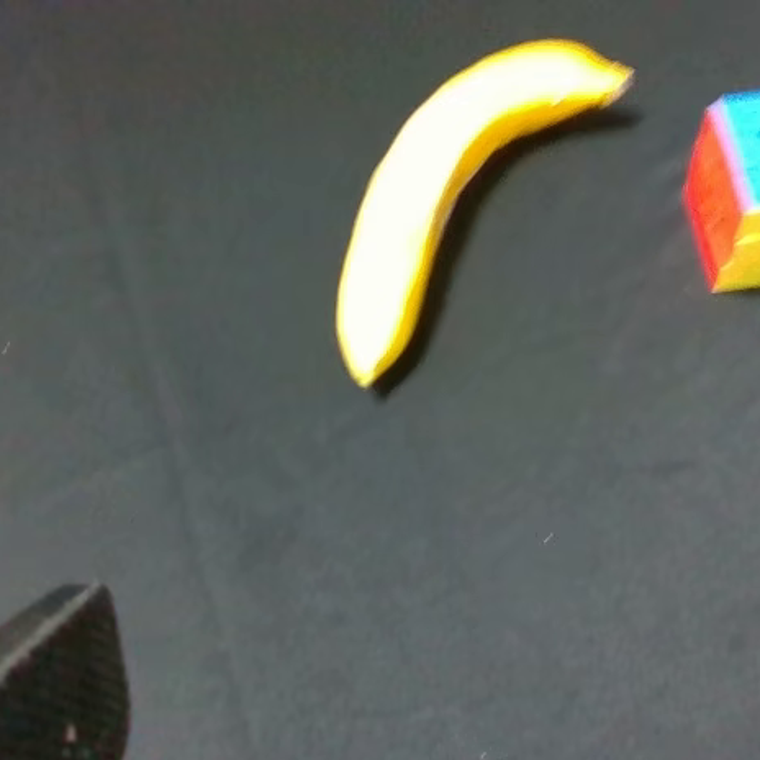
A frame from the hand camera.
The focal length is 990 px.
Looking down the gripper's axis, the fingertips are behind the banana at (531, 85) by 354 millimeters.
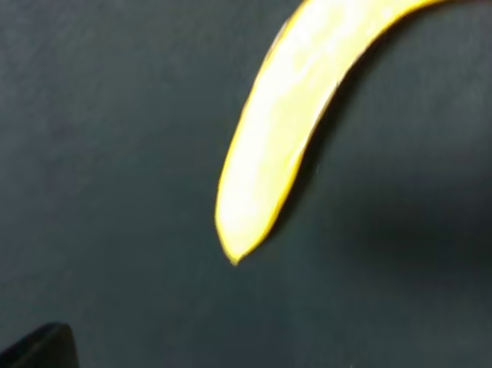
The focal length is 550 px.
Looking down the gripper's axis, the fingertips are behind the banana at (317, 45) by 142 millimeters.
